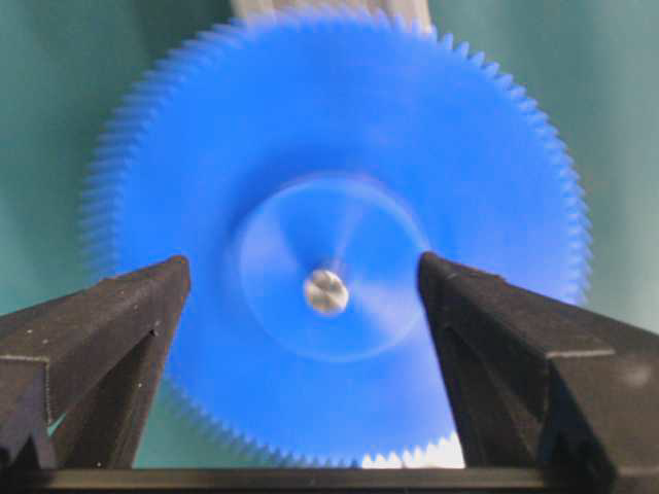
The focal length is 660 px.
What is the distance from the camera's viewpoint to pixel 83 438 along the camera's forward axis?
127mm

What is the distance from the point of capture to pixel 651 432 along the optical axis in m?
0.08

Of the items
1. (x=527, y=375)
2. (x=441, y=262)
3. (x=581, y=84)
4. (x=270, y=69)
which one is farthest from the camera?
(x=581, y=84)

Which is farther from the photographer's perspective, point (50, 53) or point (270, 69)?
point (50, 53)

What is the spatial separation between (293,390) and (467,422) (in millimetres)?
114

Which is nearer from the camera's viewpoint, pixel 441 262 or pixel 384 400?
pixel 441 262

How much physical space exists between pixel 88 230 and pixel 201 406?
0.10m

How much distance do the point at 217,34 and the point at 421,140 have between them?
3.74 inches

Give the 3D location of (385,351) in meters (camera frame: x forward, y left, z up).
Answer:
(0.224, -0.023, -0.037)

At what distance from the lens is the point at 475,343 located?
0.392 ft

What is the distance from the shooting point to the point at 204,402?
9.38 inches

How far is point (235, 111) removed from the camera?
0.666 ft

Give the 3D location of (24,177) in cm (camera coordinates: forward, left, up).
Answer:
(28.1, 12.6, 2.8)

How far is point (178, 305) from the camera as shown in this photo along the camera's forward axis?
0.555 ft

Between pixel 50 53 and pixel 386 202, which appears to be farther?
pixel 50 53

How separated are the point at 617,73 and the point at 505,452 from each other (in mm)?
176

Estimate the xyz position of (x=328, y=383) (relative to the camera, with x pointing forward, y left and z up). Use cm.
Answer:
(23.2, -0.4, -5.0)

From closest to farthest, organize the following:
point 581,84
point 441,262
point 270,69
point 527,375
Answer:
1. point 527,375
2. point 441,262
3. point 270,69
4. point 581,84

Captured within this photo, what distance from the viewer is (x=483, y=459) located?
122 millimetres

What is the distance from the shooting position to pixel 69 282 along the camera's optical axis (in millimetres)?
295

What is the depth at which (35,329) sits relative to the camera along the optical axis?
109 mm

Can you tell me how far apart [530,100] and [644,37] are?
1.78 inches

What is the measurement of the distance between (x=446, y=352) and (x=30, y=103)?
0.21 m
